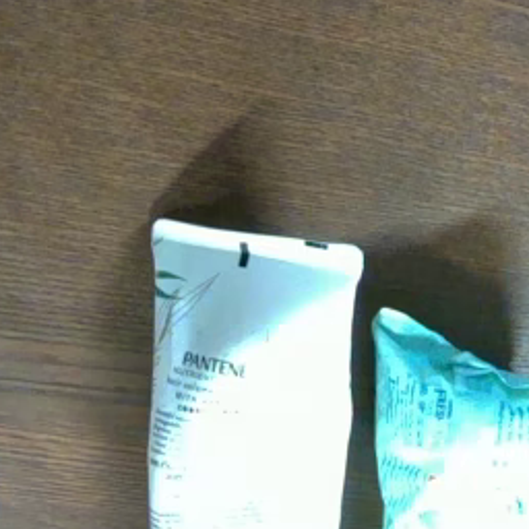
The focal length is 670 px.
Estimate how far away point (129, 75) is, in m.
0.223
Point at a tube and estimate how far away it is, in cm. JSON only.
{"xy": [255, 290], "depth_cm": 20.4}
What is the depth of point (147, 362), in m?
0.236
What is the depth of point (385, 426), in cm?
22.4
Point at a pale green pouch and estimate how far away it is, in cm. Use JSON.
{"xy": [474, 422], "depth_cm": 20.3}
